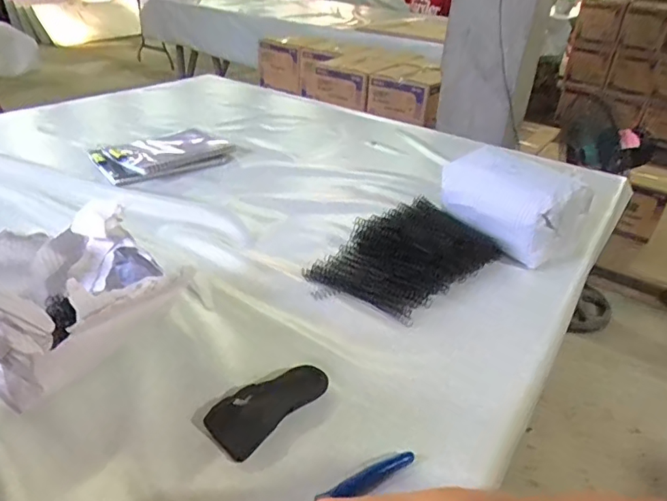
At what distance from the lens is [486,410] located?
492 mm

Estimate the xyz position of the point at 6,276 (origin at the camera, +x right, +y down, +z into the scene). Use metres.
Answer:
(-0.312, 0.024, 0.481)

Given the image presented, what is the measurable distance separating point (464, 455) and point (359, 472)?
0.097 m

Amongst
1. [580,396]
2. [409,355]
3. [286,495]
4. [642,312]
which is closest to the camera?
[286,495]

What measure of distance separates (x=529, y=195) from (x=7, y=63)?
83.48 inches

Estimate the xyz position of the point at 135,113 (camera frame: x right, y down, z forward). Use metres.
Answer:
(-0.565, -0.392, 1.440)

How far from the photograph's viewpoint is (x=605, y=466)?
1.372 metres

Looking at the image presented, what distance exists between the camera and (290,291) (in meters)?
0.630

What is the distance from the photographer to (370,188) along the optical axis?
0.908 meters

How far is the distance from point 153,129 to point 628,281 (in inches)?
78.28

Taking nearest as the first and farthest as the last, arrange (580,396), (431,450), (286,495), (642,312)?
1. (286,495)
2. (431,450)
3. (580,396)
4. (642,312)

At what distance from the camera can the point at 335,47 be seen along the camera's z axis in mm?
2283

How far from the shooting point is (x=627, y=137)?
4.910 feet

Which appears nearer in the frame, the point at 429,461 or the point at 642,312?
the point at 429,461

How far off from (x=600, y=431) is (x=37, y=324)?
1.541 m

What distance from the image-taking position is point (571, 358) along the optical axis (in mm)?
1709

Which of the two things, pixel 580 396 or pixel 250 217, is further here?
pixel 580 396

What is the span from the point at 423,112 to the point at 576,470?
50.66 inches

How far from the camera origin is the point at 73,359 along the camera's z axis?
0.445 m

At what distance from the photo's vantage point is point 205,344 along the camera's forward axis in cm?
55.3

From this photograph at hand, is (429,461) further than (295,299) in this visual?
No

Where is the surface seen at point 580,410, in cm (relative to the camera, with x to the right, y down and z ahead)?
(74.5, 48.4, 152.1)

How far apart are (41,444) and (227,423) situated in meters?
0.163
